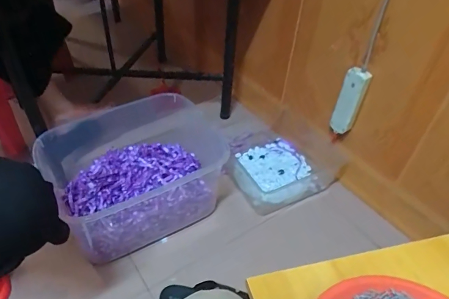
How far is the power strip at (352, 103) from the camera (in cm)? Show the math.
Endpoints: (361, 68), (335, 133)
Real span ~ 18.8 cm
Span in pixels = sqrt((361 - 335)**2 + (133 - 68)**2) = 70 px
Focal length ~ 350 px
Depth = focal length * real span / span in pixels = 350 * 18.8 / 70 = 94.0 cm
